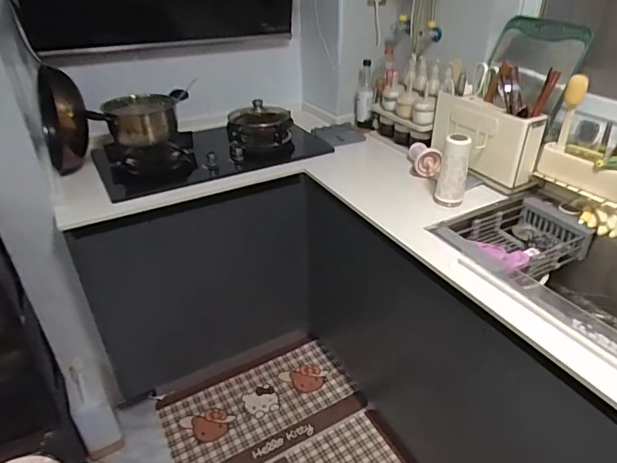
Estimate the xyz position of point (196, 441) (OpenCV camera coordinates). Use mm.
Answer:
(-397, 749, 1651)

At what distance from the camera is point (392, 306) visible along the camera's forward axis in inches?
70.64

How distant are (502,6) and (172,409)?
1.858 m

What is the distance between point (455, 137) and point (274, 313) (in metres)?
1.150

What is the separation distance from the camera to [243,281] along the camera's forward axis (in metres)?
1.974

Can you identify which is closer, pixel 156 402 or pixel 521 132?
pixel 521 132

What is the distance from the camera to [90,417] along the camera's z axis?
59.46 inches

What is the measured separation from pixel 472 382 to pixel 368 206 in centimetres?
74.2

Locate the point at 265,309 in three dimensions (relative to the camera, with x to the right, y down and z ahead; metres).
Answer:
(-0.189, 0.343, 2.014)

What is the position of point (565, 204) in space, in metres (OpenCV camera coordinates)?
(0.758, -0.079, 1.295)

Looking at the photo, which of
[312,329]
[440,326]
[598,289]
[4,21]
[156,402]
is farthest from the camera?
[312,329]

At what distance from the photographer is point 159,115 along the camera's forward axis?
145.4cm

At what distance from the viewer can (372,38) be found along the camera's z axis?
174.1cm

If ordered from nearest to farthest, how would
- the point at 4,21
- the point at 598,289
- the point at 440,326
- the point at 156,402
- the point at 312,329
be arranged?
1. the point at 598,289
2. the point at 4,21
3. the point at 440,326
4. the point at 156,402
5. the point at 312,329

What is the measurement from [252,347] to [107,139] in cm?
103.3

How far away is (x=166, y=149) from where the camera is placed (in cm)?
156.4

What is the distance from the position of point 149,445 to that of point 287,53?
162.9cm

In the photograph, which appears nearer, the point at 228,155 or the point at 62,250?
the point at 62,250

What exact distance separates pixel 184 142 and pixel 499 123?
1.019m

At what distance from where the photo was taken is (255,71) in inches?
76.93

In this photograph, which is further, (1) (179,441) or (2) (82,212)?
(1) (179,441)

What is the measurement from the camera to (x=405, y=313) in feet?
5.737

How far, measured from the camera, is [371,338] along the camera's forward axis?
1858mm
